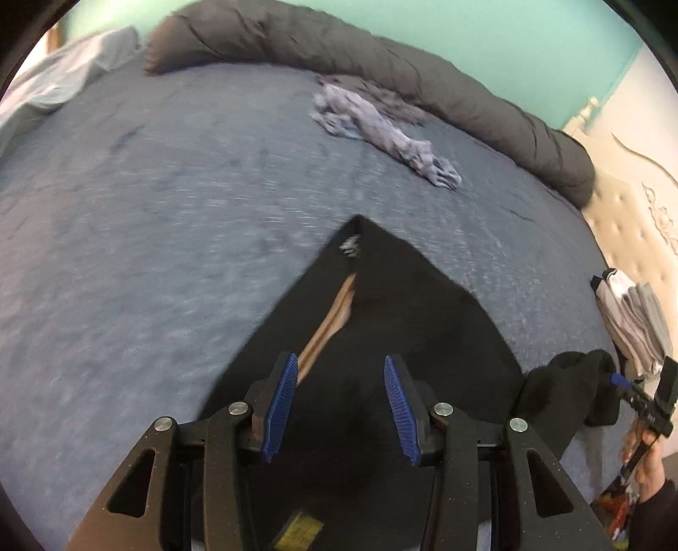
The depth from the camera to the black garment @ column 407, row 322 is 0.249m.
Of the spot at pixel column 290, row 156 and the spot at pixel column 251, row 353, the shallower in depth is the spot at pixel column 251, row 353.
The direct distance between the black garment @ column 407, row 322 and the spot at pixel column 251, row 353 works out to 0.148m.
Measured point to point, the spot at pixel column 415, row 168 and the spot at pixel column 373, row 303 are 0.290m apart.
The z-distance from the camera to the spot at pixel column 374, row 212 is 0.327m.
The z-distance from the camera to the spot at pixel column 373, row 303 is 0.252m.
